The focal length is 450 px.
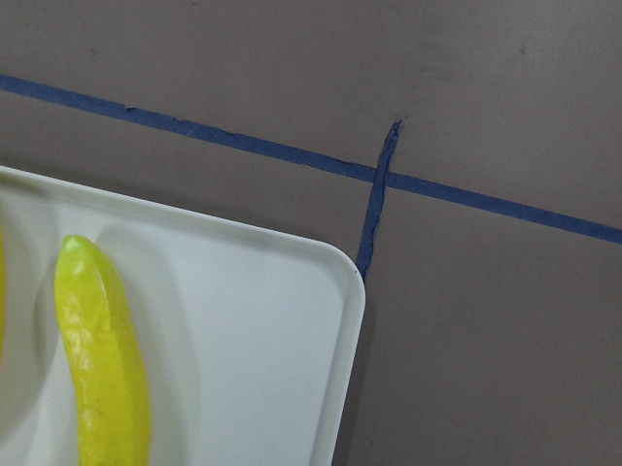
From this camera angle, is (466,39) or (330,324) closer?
(330,324)

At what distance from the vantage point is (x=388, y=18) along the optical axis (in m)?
0.304

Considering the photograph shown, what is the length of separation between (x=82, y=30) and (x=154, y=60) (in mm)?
48

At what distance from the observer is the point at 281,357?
0.901 feet

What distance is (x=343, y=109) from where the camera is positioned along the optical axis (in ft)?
0.969

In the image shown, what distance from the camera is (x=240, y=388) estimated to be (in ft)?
0.891

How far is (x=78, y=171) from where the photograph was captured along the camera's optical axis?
277 mm

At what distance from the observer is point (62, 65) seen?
28.1cm

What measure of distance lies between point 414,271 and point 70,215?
0.215m

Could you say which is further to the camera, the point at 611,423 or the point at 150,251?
the point at 611,423

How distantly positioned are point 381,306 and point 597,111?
0.669 ft

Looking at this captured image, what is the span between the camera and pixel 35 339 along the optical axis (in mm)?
267

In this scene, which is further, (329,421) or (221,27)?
(221,27)

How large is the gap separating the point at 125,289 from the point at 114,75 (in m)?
0.135

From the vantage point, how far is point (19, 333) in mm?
266

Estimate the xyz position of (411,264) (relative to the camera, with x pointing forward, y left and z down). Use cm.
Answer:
(29.1, -6.5, 1.9)

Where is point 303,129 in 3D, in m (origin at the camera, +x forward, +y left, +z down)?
(0.292, 0.005, -0.069)

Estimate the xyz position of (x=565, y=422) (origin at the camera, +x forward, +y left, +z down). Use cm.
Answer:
(29.2, -16.4, 12.2)

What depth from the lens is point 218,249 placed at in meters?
0.277

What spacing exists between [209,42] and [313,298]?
17.7 centimetres

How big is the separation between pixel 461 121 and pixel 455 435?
20.3 centimetres
